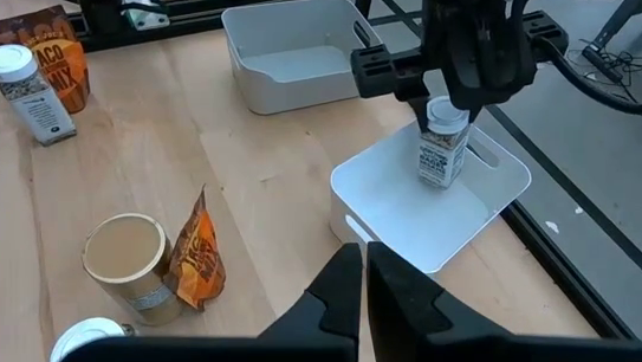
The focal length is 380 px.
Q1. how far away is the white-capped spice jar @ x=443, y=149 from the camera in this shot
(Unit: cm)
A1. 41.2

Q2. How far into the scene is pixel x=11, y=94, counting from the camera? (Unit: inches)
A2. 15.7

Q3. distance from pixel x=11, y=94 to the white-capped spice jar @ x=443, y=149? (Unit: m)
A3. 0.457

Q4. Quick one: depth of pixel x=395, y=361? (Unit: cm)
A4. 7.0

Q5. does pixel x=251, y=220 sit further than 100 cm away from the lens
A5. No

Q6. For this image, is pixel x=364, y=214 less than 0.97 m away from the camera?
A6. Yes

